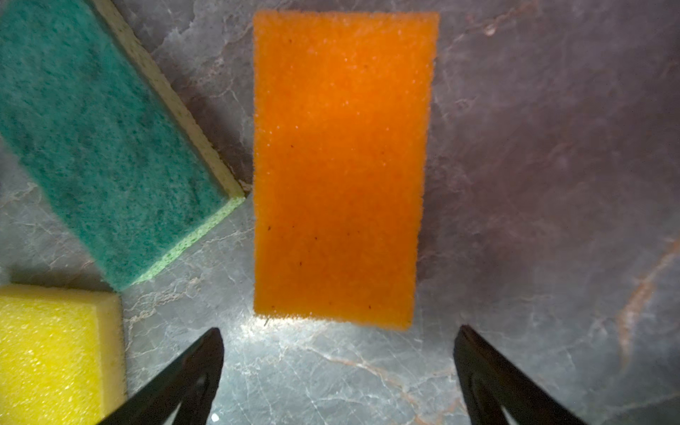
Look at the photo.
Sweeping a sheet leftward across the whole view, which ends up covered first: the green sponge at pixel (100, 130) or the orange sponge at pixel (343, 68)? the orange sponge
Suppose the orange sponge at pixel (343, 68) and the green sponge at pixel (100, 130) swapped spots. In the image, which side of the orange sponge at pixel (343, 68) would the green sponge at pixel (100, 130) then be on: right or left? right
